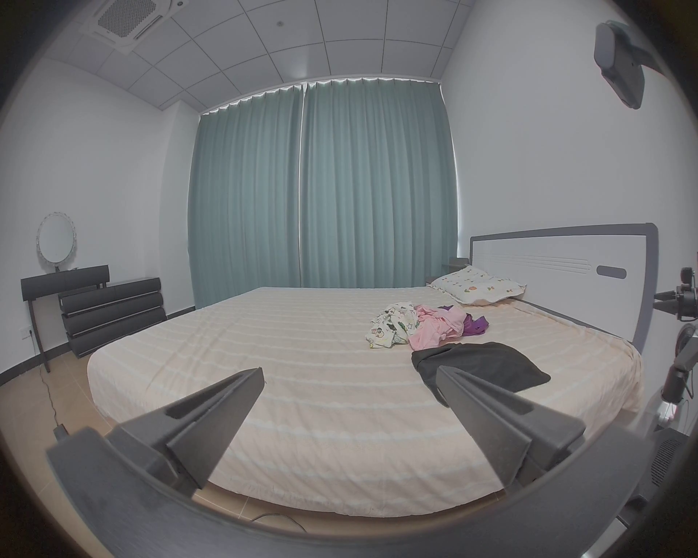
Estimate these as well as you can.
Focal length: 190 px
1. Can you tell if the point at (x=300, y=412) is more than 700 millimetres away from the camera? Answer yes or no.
no
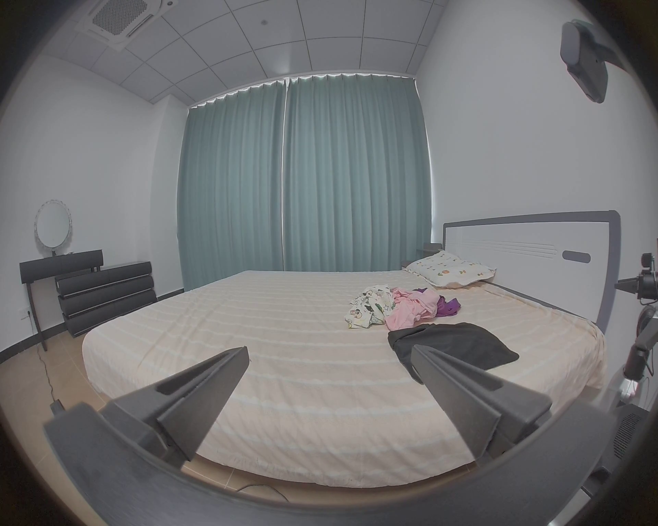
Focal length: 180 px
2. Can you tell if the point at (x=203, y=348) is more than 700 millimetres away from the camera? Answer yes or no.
no
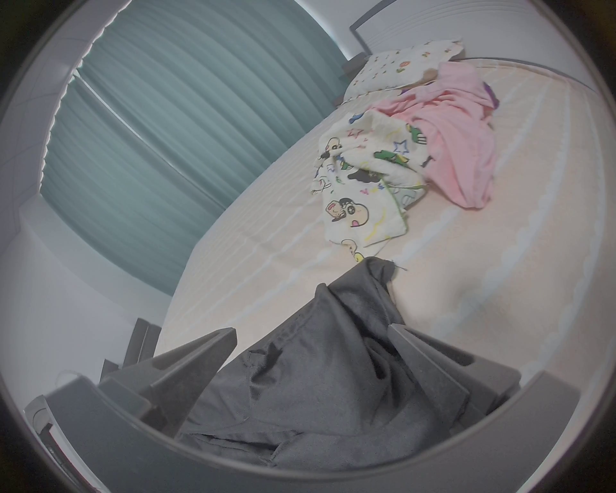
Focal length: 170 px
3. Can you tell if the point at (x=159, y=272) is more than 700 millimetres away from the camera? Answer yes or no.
yes
